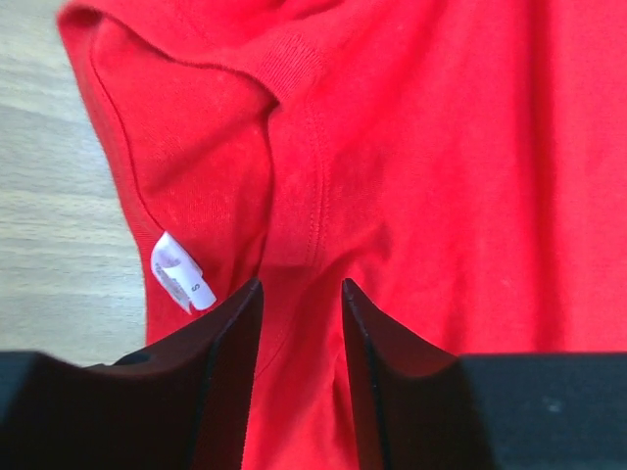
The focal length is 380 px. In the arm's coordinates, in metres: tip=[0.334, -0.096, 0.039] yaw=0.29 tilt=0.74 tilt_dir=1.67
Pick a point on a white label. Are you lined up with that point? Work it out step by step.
White label: pixel (177, 273)
Going straight down, the gripper lands at: (294, 276)
Error right in the picture ~ -0.048 m
Error up in the picture ~ 0.005 m
Picture right, in the arm's axes = (cos(yaw), sin(yaw)) = (cos(0.29), sin(0.29)) = (0.958, 0.286)
Picture up, in the arm's axes = (-sin(yaw), cos(yaw)) = (-0.286, 0.958)
Move = error right * picture right + error up * picture up = -0.048 * (0.958, 0.286) + 0.005 * (-0.286, 0.958) = (-0.047, -0.009) m
Goal = tip + move = (0.334, -0.096) + (-0.047, -0.009) = (0.287, -0.105) m
Length of the move = sqrt((-0.047)**2 + (-0.009)**2) = 0.048 m
Lined up (within 0.02 m)? 0.048 >= 0.02, so no
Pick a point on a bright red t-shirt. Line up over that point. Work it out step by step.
Bright red t-shirt: pixel (423, 151)
Going straight down, the gripper lands at: (294, 276)
Error right in the picture ~ 0.059 m
Error up in the picture ~ 0.053 m
Picture right, in the arm's axes = (cos(yaw), sin(yaw)) = (cos(0.29), sin(0.29)) = (0.958, 0.286)
Picture up, in the arm's axes = (-sin(yaw), cos(yaw)) = (-0.286, 0.958)
Move = error right * picture right + error up * picture up = 0.059 * (0.958, 0.286) + 0.053 * (-0.286, 0.958) = (0.041, 0.068) m
Goal = tip + move = (0.334, -0.096) + (0.041, 0.068) = (0.375, -0.028) m
Length of the move = sqrt(0.041**2 + 0.068**2) = 0.079 m
Lined up to begin with (within 0.02 m)? 0.079 >= 0.02, so no
